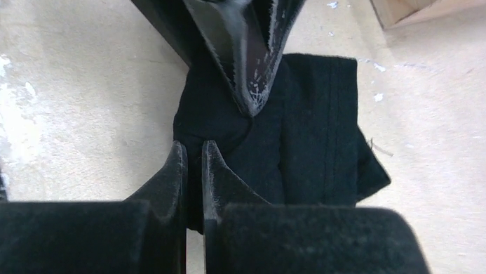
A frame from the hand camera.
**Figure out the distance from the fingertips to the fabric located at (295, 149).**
0.059 m, roughly.

